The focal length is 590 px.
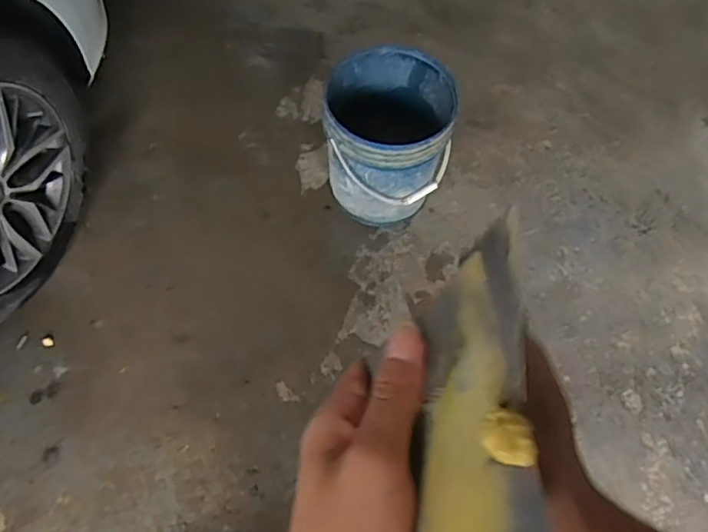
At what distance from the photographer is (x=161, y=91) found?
172.9 cm

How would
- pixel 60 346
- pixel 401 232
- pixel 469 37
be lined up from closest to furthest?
pixel 60 346 → pixel 401 232 → pixel 469 37

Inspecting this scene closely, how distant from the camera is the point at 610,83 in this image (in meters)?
1.796

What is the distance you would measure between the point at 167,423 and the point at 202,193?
58.0cm

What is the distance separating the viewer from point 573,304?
1433 millimetres

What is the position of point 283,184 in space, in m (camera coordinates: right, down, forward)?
(-0.193, -0.225, 1.626)

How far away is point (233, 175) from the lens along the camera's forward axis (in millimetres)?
1587

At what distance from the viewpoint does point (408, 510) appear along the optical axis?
22.1 centimetres

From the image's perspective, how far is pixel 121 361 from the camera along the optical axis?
4.264 feet

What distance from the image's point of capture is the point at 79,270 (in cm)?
139.5

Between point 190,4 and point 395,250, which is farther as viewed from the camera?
point 190,4

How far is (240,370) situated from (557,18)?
54.51 inches

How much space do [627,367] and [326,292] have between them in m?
0.713

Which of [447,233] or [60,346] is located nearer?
[60,346]

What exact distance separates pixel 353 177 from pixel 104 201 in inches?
25.84

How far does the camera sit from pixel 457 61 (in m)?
1.805

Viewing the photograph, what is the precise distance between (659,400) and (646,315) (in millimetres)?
203

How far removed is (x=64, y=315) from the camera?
4.440 feet

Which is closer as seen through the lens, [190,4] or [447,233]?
[447,233]

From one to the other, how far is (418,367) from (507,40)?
5.785 feet

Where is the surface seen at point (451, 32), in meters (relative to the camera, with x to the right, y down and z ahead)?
(0.302, -0.719, 1.824)

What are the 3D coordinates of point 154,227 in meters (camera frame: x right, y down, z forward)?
(-0.490, -0.095, 1.454)

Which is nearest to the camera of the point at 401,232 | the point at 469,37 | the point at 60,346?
the point at 60,346
